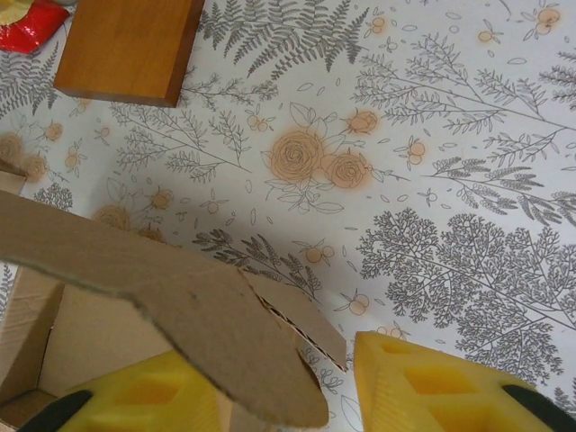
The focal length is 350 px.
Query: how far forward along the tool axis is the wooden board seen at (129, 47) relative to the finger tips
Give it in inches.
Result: 10.6
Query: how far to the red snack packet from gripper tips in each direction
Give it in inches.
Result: left: 10.1; up: 3.4; forward: 12.1
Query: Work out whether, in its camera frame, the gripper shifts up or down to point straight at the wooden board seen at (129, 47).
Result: up
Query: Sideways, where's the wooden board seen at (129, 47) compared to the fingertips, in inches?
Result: left: 5.5
